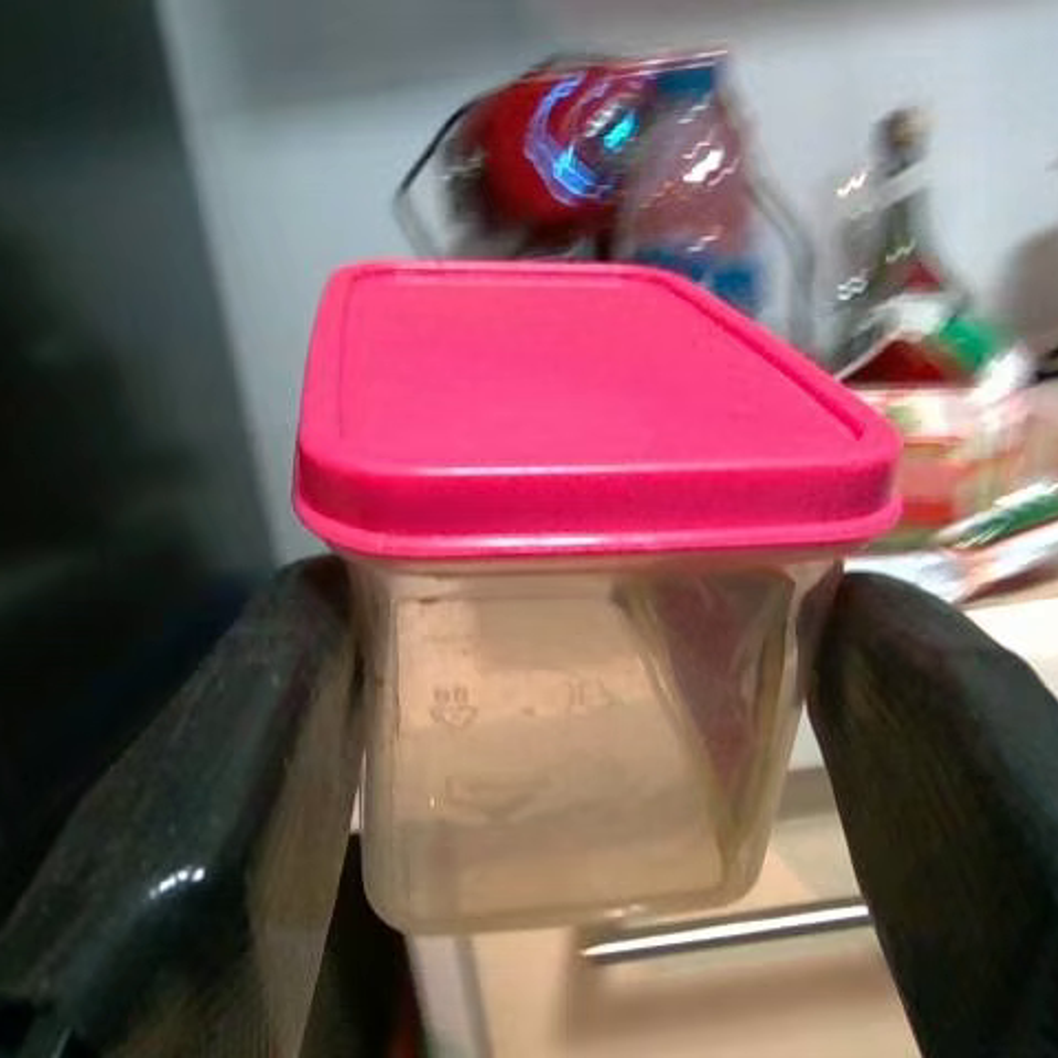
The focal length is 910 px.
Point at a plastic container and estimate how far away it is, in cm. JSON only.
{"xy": [591, 494], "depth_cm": 8.3}
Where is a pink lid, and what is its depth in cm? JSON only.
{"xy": [512, 408], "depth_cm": 9.8}
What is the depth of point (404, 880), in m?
0.120
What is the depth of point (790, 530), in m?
0.087
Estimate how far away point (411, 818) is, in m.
0.114
